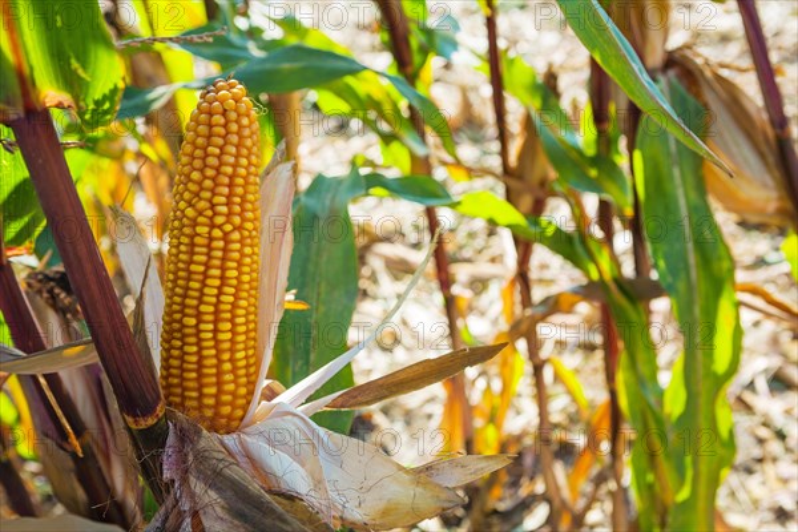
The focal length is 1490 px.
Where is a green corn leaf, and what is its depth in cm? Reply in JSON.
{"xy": [321, 289], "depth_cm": 100.2}
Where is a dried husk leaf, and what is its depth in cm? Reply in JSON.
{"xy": [95, 423], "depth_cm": 91.5}
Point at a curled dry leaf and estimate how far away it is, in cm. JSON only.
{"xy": [349, 472], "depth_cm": 79.1}
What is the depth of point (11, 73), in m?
0.733
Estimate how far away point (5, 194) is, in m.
0.893
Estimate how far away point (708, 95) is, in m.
1.074
